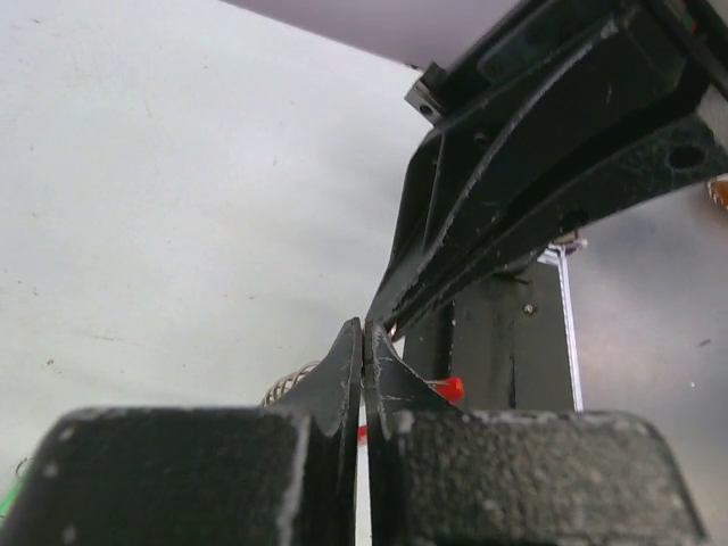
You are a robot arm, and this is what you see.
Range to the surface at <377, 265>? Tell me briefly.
The depth of the surface at <377, 265> is 426mm.
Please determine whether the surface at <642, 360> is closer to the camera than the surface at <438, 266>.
no
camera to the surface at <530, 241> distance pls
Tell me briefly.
The surface at <530, 241> appears at a camera distance of 143mm.
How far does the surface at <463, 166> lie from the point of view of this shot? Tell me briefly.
From the lens, the surface at <463, 166> is about 163mm away.
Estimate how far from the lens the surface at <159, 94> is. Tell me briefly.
Relative to the camera, the surface at <159, 94> sits at a depth of 476mm.
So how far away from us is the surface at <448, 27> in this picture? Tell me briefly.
The surface at <448, 27> appears at a camera distance of 655mm.
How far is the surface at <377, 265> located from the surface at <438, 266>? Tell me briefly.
A straight line from the surface at <377, 265> to the surface at <438, 266> would be 276mm long.
